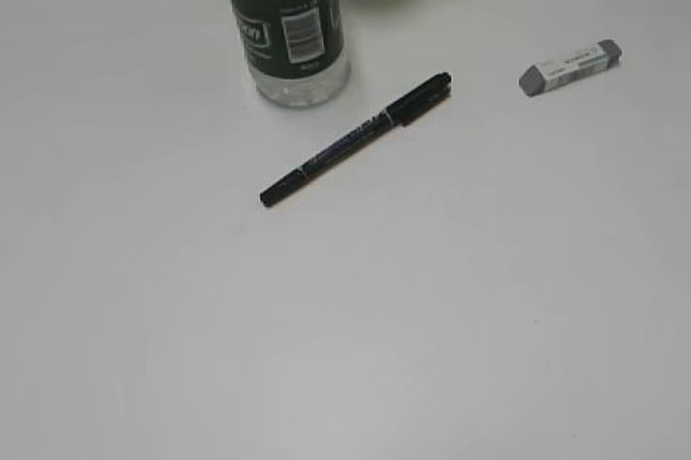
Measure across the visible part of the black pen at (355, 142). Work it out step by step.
Physical span: about 13.9 cm
Endpoints: (263, 203), (450, 81)
Apparent span = sqrt((450 - 263)^2 + (203 - 81)^2) = 223 px
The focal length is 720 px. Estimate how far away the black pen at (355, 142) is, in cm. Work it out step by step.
Distance from the camera = focal length * physical span / apparent span = 720 * 13.9 / 223 = 44.9 cm
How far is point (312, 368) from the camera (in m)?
0.365
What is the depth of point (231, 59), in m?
0.465
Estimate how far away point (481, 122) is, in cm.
44.1
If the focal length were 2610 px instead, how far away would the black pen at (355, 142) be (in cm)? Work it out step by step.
Distance from the camera = focal length * physical span / apparent span = 2610 * 13.9 / 223 = 162.7 cm
